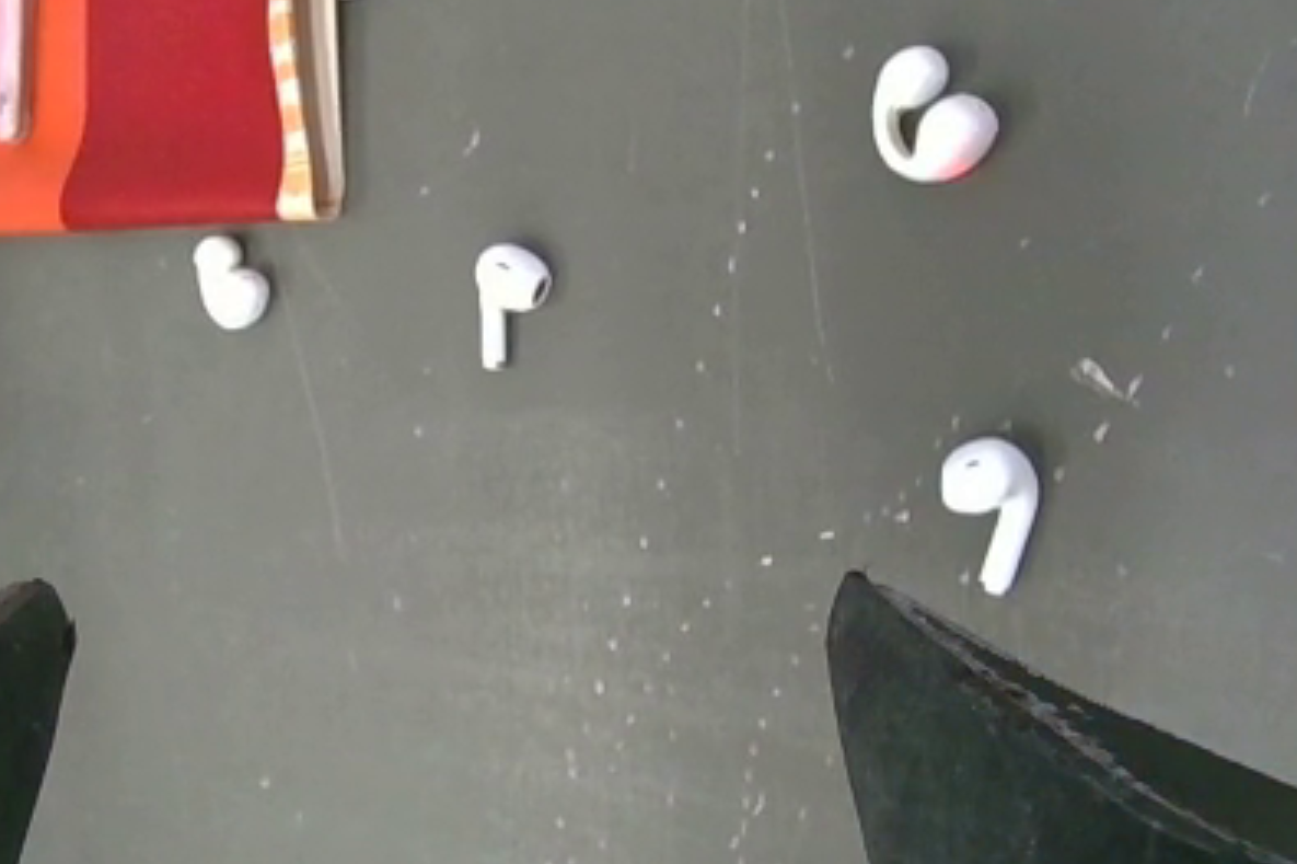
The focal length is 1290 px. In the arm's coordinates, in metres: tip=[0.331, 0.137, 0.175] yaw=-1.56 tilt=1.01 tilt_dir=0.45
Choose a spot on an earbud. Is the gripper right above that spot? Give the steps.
Earbud: at (957, 126)
Where the gripper would land: (860, 522)
Offset right in the picture ≈ 0.024 m
Offset up in the picture ≈ 0.081 m
Picture right, in the arm's axes = (cos(yaw), sin(yaw)) = (cos(-1.56), sin(-1.56)) = (0.011, -1.000)
Picture up, in the arm's axes = (-sin(yaw), cos(yaw)) = (1.000, 0.011)
Move = offset right × picture right + offset up × picture up = 0.024 × (0.011, -1.000) + 0.081 × (1.000, 0.011) = (0.081, -0.023) m
Goal = tip + move = (0.331, 0.137) + (0.081, -0.023) = (0.412, 0.114) m
Distance to move = √(0.081² + (-0.023)²) = 0.084 m
Lined up (within 0.02 m)? 0.084 ≥ 0.02, so no
